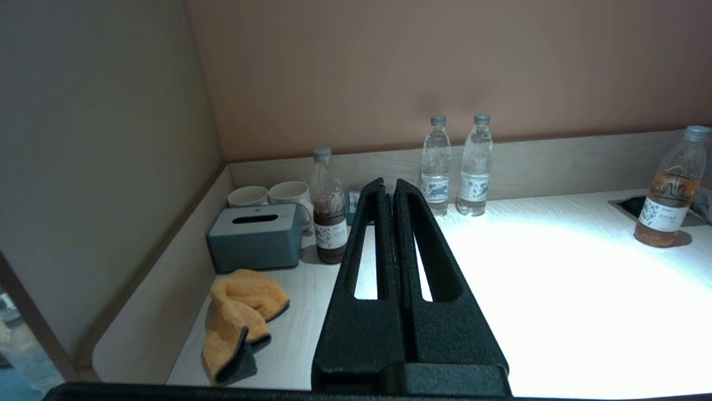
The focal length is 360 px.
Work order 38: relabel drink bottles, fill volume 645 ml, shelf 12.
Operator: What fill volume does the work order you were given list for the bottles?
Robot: The work order lists a fill volume of 645 ml.
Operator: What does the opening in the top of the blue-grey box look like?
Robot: A dark, elongated slot
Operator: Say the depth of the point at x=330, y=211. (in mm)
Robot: 659
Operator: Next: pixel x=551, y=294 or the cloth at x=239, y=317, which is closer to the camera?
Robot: cloth at x=239, y=317
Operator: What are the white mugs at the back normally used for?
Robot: Drinking
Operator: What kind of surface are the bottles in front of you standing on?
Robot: A pale, wood-look tabletop
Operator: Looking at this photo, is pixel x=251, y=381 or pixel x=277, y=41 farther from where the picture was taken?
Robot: pixel x=277, y=41
